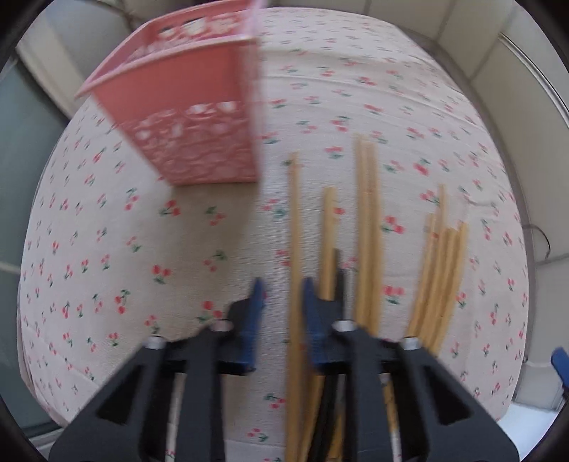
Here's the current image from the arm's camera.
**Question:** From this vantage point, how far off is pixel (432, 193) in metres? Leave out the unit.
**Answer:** 0.122

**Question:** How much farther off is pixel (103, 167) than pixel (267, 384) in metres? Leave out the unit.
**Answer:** 0.036

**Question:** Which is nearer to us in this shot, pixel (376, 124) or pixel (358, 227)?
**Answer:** pixel (358, 227)

